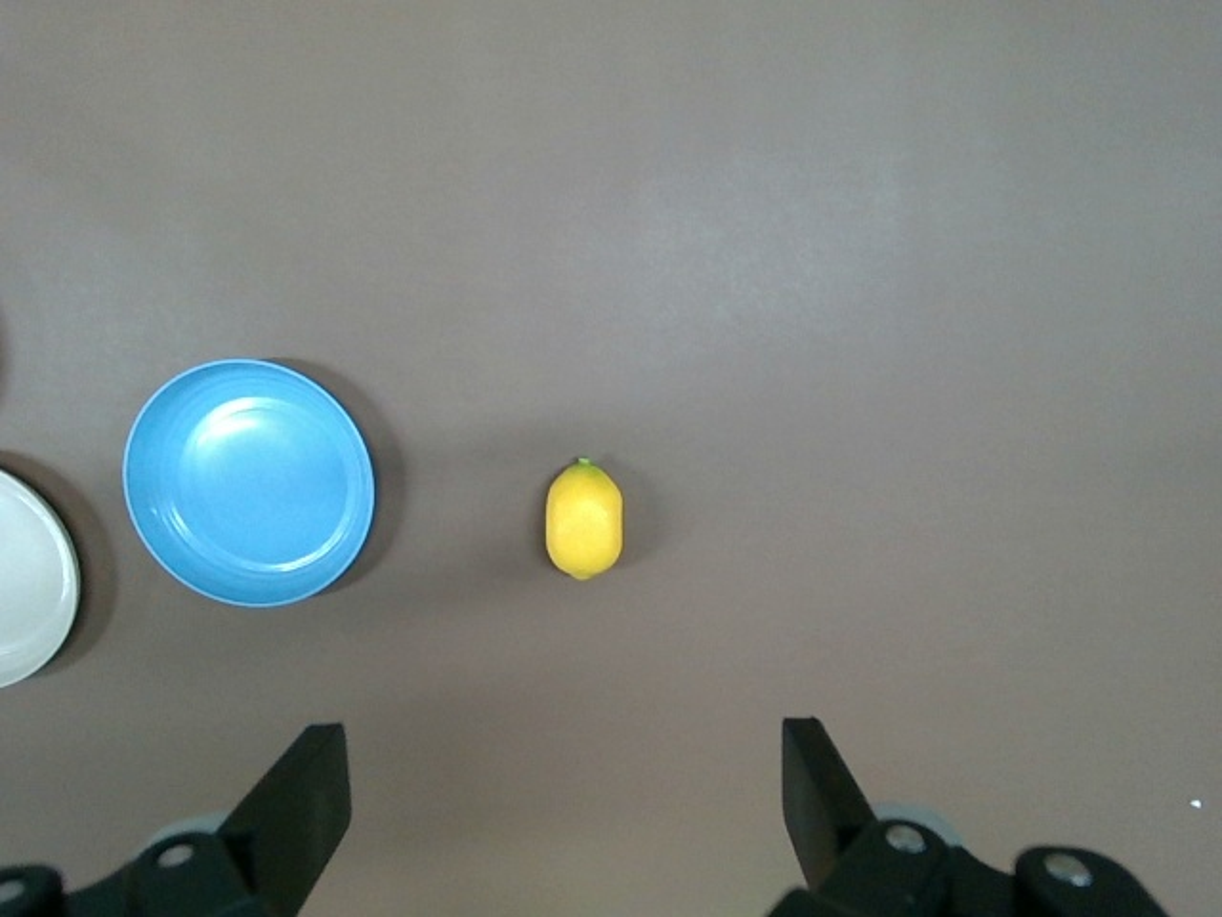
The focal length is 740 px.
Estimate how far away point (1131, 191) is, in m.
0.55
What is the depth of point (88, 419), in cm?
59.6
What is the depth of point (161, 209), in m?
0.57
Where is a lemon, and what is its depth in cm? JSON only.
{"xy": [585, 520], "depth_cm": 54.2}
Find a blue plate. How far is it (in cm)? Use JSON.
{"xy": [251, 480], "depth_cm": 59.5}
